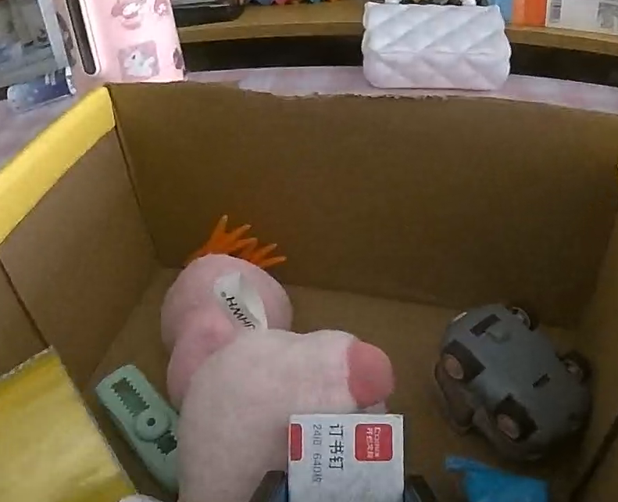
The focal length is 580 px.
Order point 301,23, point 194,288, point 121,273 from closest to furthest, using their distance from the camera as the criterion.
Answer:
point 194,288 → point 121,273 → point 301,23

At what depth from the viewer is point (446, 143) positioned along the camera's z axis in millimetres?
224

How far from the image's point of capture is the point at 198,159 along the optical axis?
0.27 metres

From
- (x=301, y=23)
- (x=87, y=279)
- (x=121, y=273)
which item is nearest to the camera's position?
(x=87, y=279)

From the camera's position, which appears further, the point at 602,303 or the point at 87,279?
the point at 87,279

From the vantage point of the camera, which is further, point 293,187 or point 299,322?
point 299,322

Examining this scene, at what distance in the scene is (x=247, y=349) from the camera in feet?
0.57

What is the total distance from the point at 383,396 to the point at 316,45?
1.571 feet

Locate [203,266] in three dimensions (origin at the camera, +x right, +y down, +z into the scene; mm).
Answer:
(-45, 6, 245)

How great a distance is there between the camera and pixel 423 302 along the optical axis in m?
0.28

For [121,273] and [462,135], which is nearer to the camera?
[462,135]

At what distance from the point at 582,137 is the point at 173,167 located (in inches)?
7.13

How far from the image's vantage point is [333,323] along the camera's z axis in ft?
0.92

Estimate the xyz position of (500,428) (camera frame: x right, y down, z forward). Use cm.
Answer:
(6.8, 6.1, 19.2)

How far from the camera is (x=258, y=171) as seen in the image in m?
0.26

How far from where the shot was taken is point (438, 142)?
0.737 ft

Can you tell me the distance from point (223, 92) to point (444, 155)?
0.311 ft

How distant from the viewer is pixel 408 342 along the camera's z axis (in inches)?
10.47

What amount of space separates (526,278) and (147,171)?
18.7 cm

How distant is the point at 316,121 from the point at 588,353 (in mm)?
146

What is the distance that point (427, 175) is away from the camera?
0.23 m

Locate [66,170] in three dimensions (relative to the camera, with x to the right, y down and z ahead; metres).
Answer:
(-0.106, -0.038, 0.241)

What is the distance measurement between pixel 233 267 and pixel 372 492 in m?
0.14
